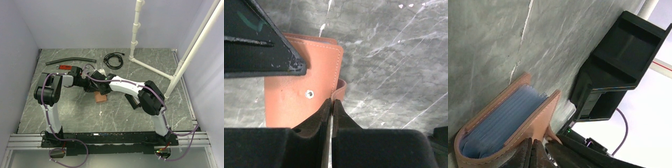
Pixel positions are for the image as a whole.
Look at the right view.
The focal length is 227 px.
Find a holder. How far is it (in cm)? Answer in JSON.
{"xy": [617, 63], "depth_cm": 31.4}
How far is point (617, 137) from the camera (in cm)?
87.7
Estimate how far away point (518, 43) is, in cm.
11.8
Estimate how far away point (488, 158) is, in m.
0.114
